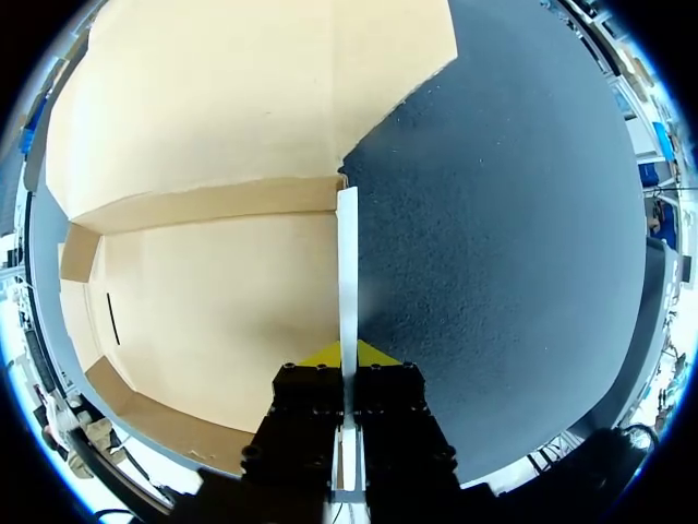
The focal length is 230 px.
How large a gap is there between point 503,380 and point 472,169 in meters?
0.134

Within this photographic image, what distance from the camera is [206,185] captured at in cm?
9.3

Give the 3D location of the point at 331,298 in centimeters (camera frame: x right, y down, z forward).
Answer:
(-0.9, 1.6, 10.1)

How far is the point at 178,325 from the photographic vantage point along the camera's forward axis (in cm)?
10.2

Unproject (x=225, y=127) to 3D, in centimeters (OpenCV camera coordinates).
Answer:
(-6.5, -7.0, 9.1)

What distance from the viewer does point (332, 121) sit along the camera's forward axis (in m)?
0.097

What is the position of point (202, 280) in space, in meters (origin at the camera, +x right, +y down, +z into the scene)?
(-0.076, 0.009, 0.099)

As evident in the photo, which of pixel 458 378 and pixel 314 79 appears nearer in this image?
pixel 314 79

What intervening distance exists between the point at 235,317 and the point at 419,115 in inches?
5.47

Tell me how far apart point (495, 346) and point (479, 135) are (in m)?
0.122

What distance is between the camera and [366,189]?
3.99 inches

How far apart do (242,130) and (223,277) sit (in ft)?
0.242

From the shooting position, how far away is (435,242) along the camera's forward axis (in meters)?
0.104

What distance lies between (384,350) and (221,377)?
9.4 cm

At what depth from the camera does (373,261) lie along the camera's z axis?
0.105 m

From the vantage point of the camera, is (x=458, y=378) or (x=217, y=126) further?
(x=458, y=378)

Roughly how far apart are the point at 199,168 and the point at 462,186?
135mm

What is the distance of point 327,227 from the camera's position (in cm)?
9.9

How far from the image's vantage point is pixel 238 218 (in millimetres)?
97

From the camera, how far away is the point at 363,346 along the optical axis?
91 mm
